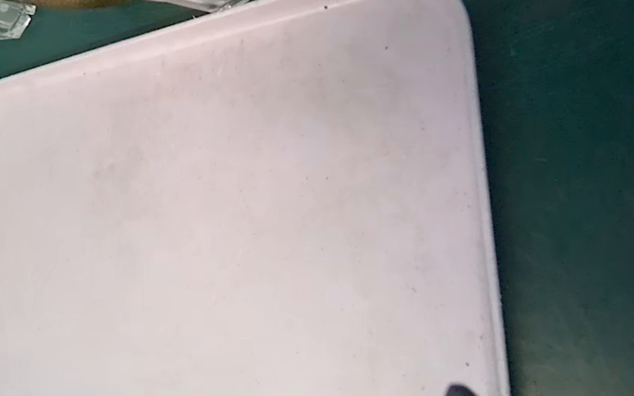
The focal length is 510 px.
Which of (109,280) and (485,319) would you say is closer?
(485,319)

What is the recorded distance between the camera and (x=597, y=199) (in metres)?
0.204

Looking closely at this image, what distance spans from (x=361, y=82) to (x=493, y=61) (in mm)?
52

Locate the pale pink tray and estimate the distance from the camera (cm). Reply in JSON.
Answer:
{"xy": [225, 217], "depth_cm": 26.7}

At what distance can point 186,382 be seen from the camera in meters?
0.280

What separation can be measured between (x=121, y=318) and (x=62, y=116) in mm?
134

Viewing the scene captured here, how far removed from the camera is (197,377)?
0.276m

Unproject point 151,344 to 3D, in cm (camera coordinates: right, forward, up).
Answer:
(-9.7, 29.0, -7.8)

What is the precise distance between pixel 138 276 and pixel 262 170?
102 millimetres

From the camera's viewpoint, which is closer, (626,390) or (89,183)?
(626,390)

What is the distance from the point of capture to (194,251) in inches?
10.88

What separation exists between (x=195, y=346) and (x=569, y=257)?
175 millimetres

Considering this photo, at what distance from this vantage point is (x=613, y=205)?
0.203 meters

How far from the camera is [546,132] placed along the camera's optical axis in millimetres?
210

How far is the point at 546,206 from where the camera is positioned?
0.210 m

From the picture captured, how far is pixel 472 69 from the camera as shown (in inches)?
8.41

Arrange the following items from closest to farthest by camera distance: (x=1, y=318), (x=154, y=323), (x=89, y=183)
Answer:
(x=154, y=323)
(x=89, y=183)
(x=1, y=318)

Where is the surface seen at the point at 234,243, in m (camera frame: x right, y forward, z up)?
(-0.045, 0.266, -0.021)
